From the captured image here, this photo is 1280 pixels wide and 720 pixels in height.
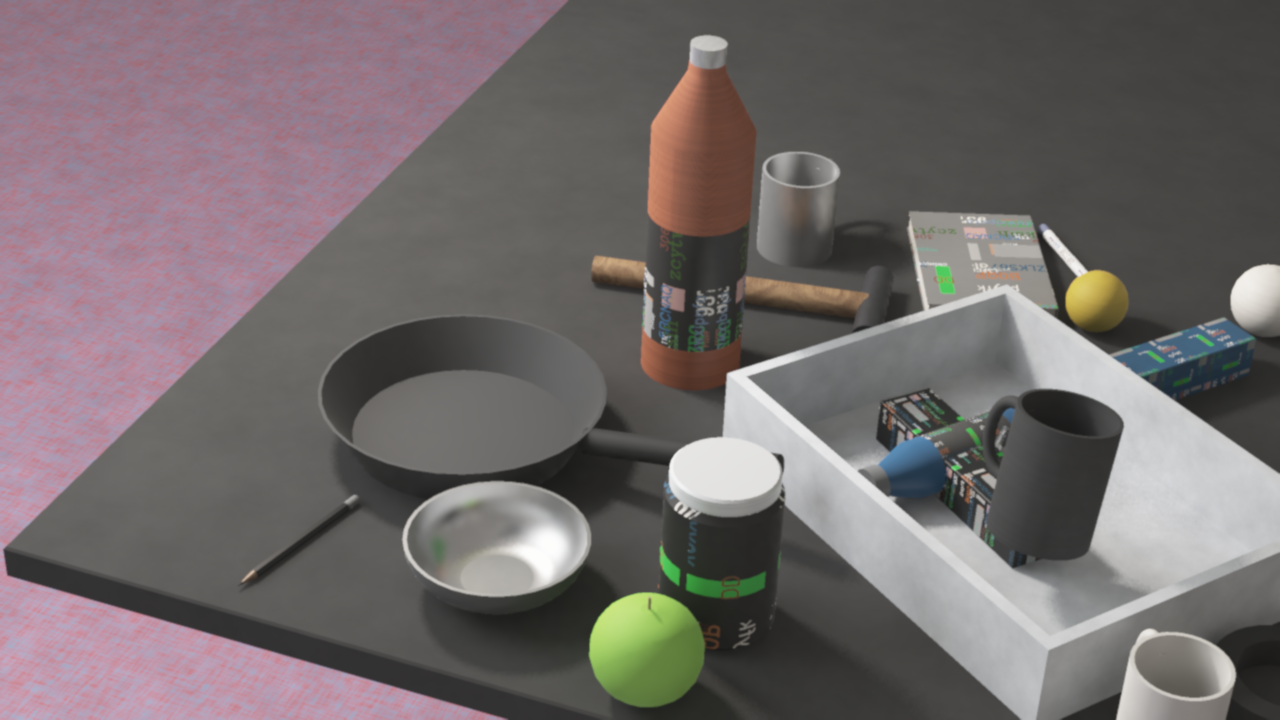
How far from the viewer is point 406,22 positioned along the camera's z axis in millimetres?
4454

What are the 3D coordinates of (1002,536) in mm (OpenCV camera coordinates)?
(273, 133, 1633)

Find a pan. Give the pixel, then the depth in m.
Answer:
(472, 405), 1.858 m

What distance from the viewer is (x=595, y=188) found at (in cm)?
220.4

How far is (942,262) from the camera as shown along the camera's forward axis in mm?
2065

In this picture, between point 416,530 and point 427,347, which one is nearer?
point 416,530

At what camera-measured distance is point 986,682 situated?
158.0 cm

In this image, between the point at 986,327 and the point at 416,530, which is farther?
the point at 986,327

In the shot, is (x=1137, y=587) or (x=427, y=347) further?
(x=427, y=347)

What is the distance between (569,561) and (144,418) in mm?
415

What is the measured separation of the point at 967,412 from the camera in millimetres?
1879

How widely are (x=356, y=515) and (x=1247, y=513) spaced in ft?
2.33

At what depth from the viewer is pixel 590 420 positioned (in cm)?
179.6

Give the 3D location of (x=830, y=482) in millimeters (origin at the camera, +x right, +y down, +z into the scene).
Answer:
(149, 96, 1692)

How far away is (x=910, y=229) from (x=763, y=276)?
6.92 inches

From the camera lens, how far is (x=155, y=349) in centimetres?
338.3

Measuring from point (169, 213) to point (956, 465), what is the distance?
229.7 cm

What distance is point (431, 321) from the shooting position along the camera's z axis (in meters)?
1.90
